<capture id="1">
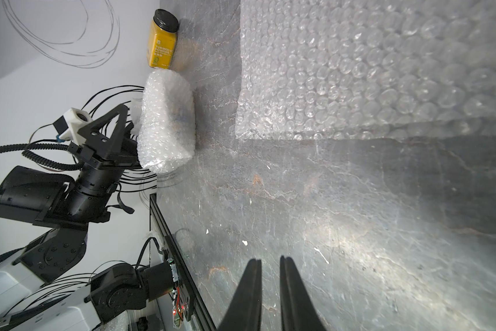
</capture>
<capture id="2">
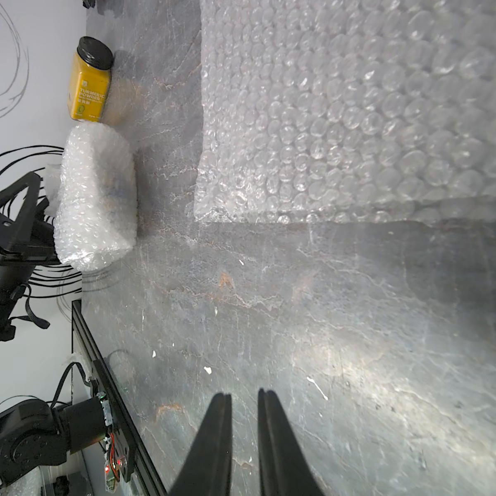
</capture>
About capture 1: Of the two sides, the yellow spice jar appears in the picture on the left.
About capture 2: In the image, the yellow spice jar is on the left.
